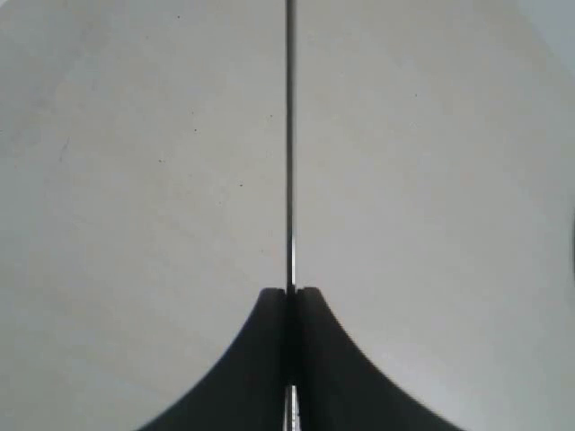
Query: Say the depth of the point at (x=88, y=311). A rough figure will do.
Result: 22 cm
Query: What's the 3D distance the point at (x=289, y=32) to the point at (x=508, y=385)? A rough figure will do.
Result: 33 cm
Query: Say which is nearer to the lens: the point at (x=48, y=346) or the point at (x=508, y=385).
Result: The point at (x=48, y=346)
